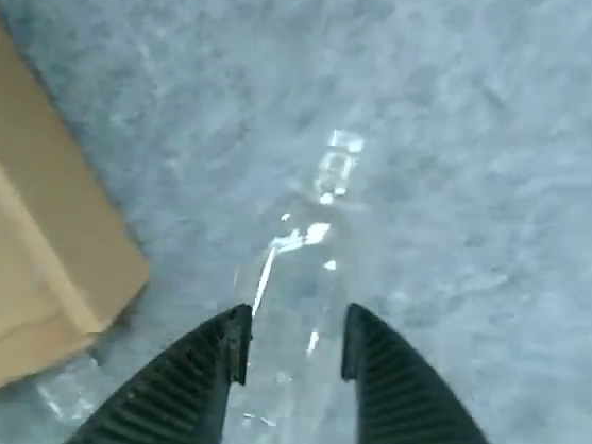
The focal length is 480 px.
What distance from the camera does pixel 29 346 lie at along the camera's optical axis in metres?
0.139

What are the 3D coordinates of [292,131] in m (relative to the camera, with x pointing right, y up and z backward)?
(-0.001, 0.025, -0.134)

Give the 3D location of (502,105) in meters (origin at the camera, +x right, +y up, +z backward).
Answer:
(0.055, 0.031, -0.129)

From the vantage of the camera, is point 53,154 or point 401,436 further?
point 53,154

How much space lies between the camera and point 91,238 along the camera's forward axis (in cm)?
12.9

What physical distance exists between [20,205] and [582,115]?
0.467ft

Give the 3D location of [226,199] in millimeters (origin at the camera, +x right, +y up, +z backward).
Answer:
(-20, 7, -142)

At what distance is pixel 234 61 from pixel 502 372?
12.7cm

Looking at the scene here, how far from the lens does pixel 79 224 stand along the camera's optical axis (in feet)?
0.413

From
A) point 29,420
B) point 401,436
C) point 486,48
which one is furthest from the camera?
point 29,420

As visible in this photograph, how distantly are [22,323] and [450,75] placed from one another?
151 millimetres

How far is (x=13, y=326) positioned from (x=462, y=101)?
0.155 m

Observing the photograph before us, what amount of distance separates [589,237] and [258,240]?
0.096 meters

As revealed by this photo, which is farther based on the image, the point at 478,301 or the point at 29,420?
the point at 29,420

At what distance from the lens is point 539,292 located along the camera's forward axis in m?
0.145

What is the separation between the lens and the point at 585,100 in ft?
0.418

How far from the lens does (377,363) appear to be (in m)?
0.104

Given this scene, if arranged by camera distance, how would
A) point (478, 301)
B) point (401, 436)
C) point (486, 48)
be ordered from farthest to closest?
1. point (478, 301)
2. point (486, 48)
3. point (401, 436)

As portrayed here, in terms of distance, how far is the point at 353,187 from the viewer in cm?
13.8

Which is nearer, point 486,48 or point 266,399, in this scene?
point 486,48

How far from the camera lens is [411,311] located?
150 mm

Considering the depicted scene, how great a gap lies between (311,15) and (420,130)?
4.2cm

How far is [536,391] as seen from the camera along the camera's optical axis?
0.157 metres
